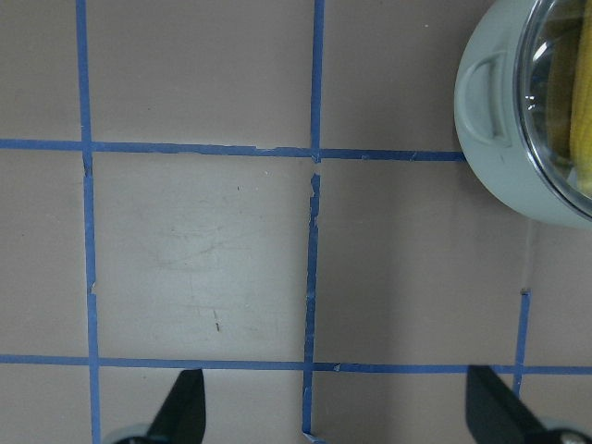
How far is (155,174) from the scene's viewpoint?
450 millimetres

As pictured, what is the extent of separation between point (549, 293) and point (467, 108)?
25.5cm

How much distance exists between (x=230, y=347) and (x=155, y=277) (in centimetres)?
11.3

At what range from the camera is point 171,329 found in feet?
1.556

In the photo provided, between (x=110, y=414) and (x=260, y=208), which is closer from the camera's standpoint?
(x=260, y=208)

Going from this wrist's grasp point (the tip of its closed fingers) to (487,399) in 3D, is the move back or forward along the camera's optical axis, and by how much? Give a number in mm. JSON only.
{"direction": "back", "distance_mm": 31}

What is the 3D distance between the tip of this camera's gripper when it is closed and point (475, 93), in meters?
0.277

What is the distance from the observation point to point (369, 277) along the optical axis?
0.469 meters

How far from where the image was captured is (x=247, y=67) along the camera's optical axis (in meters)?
0.436

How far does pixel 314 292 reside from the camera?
471 mm

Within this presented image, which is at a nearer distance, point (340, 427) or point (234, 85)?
point (234, 85)

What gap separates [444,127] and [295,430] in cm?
37.6

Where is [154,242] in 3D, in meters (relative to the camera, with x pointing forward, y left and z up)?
(0.460, 0.155, -0.020)

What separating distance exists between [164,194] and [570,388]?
0.506 metres

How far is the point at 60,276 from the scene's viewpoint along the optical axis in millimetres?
464

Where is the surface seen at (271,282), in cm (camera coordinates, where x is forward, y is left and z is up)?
(46.8, 2.9, -6.4)

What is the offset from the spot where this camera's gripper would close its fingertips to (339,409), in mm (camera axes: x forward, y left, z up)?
(330, -35, -155)

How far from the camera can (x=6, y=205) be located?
0.452m

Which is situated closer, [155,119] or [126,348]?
[155,119]

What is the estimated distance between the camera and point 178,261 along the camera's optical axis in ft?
1.521

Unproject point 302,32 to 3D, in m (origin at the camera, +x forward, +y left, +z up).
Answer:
(0.432, -0.004, 0.193)

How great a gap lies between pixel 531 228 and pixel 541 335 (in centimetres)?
12.4

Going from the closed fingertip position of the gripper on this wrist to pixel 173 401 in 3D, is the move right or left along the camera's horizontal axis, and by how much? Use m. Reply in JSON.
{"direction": "left", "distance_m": 0.048}

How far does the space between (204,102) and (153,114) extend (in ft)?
0.180

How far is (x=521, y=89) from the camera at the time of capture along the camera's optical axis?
315 millimetres

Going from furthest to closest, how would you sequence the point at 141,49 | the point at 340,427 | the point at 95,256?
the point at 340,427
the point at 95,256
the point at 141,49

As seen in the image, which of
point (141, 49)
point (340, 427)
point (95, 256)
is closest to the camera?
point (141, 49)
